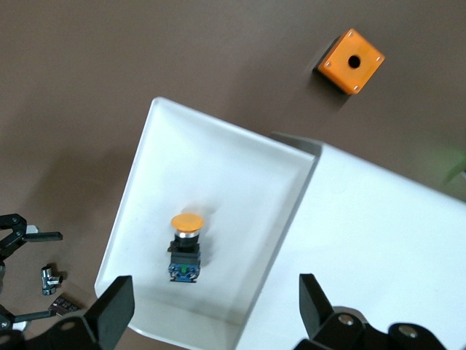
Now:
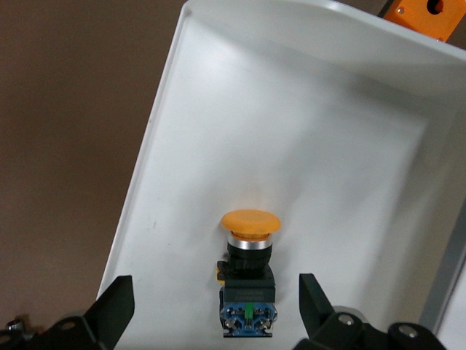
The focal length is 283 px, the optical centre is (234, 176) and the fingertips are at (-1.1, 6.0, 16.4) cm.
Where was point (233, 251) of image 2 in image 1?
[176, 237]
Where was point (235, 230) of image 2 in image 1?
[177, 227]
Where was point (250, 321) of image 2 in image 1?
[185, 273]
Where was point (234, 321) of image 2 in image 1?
[176, 273]
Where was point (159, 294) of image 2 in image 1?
[138, 257]
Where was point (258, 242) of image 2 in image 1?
[189, 233]
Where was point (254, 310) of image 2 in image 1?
[187, 268]
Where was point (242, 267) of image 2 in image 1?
[179, 246]
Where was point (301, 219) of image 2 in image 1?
[220, 221]
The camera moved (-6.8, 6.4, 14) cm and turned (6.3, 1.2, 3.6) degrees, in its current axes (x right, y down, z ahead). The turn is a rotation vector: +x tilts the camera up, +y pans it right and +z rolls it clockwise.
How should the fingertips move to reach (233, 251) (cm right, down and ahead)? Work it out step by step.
In image 1: (176, 237)
Lens distortion: small
Without the rotation = (176, 237) rotated by (-6.3, -1.2, -3.6) degrees = (173, 275)
Shift in x = 173 - 233 = -60 px
Pixels from centre = 173 - 234 = -61 px
Depth = (focal length * move right - pixels from centre * move ahead) / shift = (283 * (-6.8) - (-61) * 14) / (-60) = (-1924.4 - (-854)) / (-60) = -1070.4 / (-60) = 17.8 cm
Right of the camera = (x - centre x) * depth / focal length = (233 - 234) * 17.8 / 283 = -0.1 cm
Down from the camera = (y - centre y) * depth / focal length = (251 - 176) * 17.8 / 283 = 4.7 cm
Offset = (right, down, depth) - fingertips = (-0.1, 4.7, 17.8) - (-1.1, 6.0, 16.4) = (1.0, -1.3, 1.4) cm
Would closing now pinch that exact spot? no
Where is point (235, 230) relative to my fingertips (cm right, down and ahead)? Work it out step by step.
In image 1: (177, 227)
Lens distortion: small
Without the rotation = (177, 227) rotated by (-6.3, -1.2, -3.6) degrees = (174, 264)
Shift in x = 174 - 235 = -61 px
Pixels from centre = 174 - 234 = -60 px
Depth = (focal length * move right - pixels from centre * move ahead) / shift = (283 * (-6.8) - (-60) * 14) / (-61) = (-1924.4 - (-840)) / (-61) = -1084.4 / (-61) = 17.8 cm
Right of the camera = (x - centre x) * depth / focal length = (235 - 234) * 17.8 / 283 = 0.1 cm
Down from the camera = (y - centre y) * depth / focal length = (230 - 176) * 17.8 / 283 = 3.4 cm
Offset = (right, down, depth) - fingertips = (0.1, 3.4, 17.8) - (-1.1, 6.0, 16.4) = (1.2, -2.6, 1.4) cm
Would closing now pinch that exact spot? no
